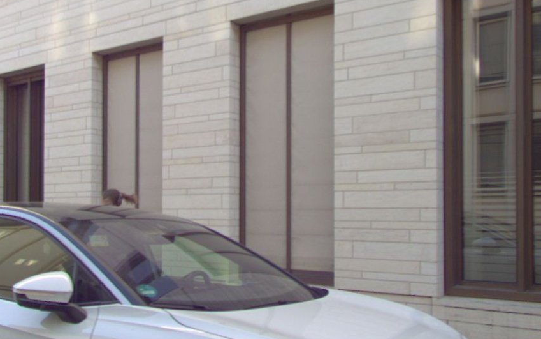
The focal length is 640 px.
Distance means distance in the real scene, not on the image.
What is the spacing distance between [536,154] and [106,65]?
5597mm

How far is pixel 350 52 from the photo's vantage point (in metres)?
6.83

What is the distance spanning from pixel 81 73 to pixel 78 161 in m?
1.24

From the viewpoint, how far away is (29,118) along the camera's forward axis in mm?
10443

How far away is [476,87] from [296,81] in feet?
6.13

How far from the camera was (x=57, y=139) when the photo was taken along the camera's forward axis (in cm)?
914

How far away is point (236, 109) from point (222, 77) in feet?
1.33

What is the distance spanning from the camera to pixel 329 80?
23.6 feet

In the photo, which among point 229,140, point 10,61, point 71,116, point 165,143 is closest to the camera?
point 229,140

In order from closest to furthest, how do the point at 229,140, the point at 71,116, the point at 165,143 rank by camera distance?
the point at 229,140, the point at 165,143, the point at 71,116

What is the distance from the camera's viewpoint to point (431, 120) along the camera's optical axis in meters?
6.35

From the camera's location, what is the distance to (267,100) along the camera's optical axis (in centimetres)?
763

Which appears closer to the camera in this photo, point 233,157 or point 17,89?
point 233,157

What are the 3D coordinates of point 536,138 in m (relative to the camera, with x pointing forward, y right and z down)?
(6.23, 2.40, -0.27)

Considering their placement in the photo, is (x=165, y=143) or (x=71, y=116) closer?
(x=165, y=143)

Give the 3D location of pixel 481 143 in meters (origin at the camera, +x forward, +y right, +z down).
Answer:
(6.65, 2.05, -0.23)

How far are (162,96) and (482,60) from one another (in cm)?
388

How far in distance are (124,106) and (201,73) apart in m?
1.60

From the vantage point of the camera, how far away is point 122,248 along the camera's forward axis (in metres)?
2.92

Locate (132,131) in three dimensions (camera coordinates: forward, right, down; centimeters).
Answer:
(873, -194, -52)

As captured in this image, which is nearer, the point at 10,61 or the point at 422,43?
the point at 422,43

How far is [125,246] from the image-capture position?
9.79ft

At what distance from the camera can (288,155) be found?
7385 millimetres
